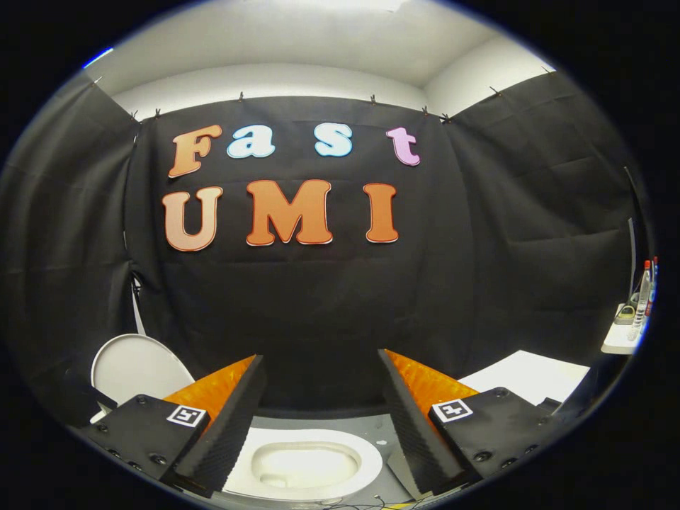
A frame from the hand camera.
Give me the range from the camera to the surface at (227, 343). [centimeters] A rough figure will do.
103 cm
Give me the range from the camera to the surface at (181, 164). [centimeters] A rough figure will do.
97 cm
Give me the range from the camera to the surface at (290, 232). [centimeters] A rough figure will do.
106 cm
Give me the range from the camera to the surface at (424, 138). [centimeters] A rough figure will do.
127 cm
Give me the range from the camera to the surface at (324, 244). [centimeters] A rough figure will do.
110 cm
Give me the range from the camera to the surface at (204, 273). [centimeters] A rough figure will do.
100 cm
